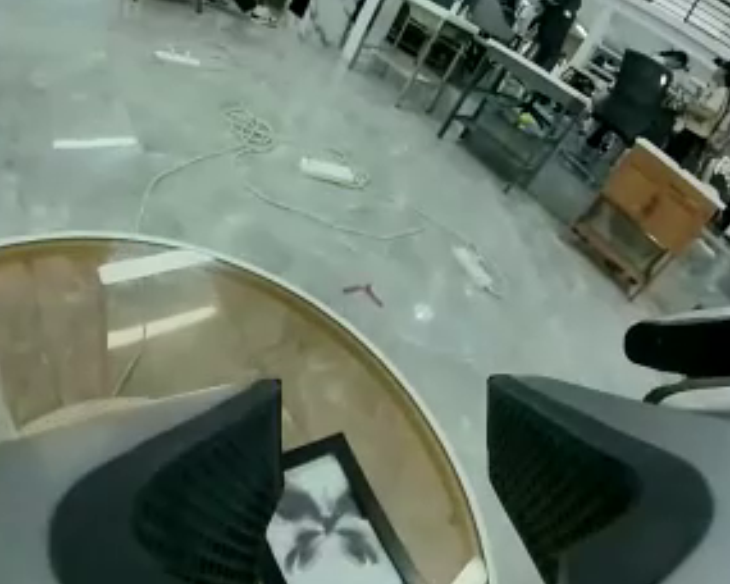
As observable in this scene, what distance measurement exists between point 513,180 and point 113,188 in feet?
7.42

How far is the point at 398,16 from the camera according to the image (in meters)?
2.86

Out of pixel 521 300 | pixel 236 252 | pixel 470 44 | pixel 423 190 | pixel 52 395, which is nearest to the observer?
pixel 52 395

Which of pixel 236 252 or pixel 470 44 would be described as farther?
pixel 470 44

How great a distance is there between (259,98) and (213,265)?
5.343 feet

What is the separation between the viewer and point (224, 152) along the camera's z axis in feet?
4.30

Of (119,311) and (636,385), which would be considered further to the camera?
(636,385)

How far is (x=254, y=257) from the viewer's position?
106.5 cm

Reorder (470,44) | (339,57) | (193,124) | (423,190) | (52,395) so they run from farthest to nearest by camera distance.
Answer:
(339,57)
(470,44)
(423,190)
(193,124)
(52,395)

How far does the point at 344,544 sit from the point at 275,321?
24.8 centimetres

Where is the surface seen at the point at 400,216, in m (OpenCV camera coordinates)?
(0.147, -0.305, 1.556)

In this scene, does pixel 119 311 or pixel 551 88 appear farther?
pixel 551 88

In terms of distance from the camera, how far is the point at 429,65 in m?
2.91

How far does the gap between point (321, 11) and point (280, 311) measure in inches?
131.14

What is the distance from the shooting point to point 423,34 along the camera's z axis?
9.282 feet

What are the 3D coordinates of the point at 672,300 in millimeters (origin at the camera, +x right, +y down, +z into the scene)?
(2155, 165, 2340)

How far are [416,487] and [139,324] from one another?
34.6cm

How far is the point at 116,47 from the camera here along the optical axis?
145.7cm

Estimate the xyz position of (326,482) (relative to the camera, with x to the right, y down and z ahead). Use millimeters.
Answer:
(-32, 158, 318)

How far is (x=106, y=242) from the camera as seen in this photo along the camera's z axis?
1.240 feet

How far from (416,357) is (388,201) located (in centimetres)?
75.8

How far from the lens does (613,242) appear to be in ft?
7.25

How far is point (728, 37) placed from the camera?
130.55 inches
